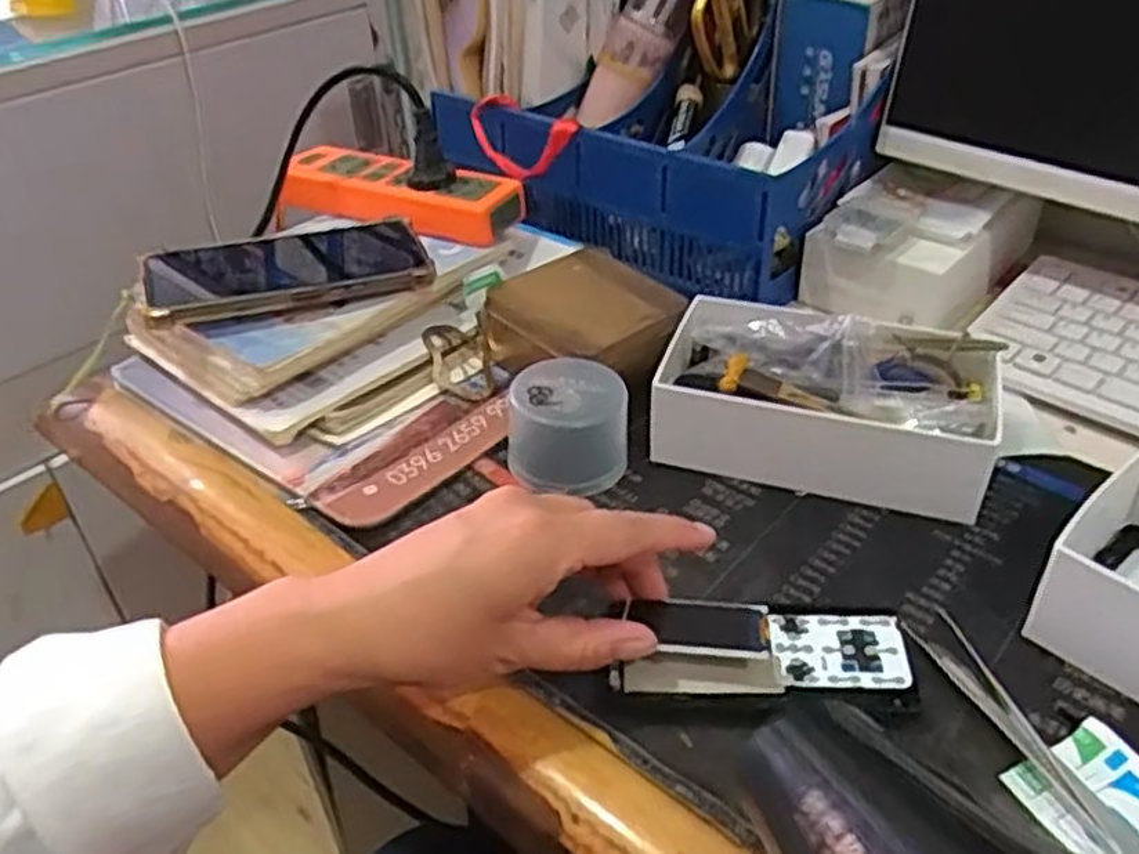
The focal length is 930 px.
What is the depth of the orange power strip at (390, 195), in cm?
64.3
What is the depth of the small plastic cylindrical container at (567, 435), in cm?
50.3
